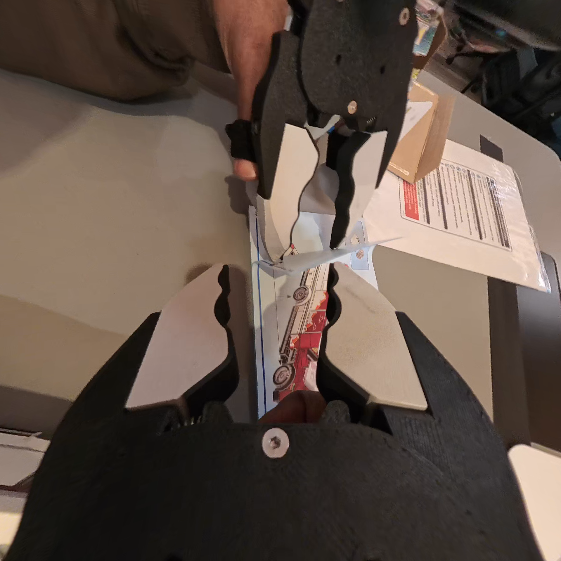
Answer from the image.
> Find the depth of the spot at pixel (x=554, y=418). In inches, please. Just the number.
10.0
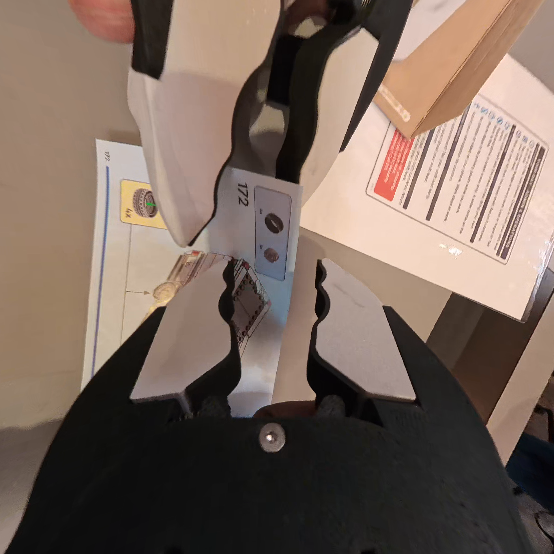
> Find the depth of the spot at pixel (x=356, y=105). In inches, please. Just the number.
4.0
